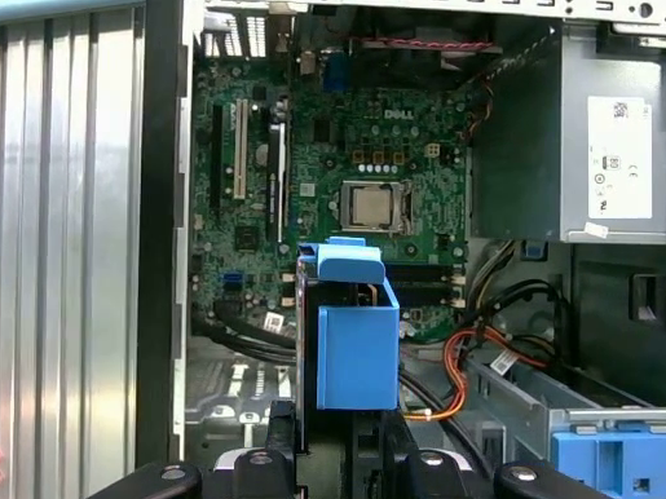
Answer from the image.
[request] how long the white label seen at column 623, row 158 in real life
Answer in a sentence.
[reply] Along its longest axis, the white label seen at column 623, row 158 measures 7.8 cm.
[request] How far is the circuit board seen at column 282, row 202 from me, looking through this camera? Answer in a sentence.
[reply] The camera sees the circuit board seen at column 282, row 202 at a depth of 38.3 cm.
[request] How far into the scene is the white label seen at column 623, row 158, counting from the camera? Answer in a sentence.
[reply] Along the camera's viewing axis, the white label seen at column 623, row 158 is 32.6 cm out.
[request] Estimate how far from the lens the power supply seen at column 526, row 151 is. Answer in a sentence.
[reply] In camera coordinates, the power supply seen at column 526, row 151 has a depth of 36.8 cm.
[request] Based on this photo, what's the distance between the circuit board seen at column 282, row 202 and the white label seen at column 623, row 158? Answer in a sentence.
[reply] The white label seen at column 623, row 158 lies at a distance from the circuit board seen at column 282, row 202 of about 23.1 cm.
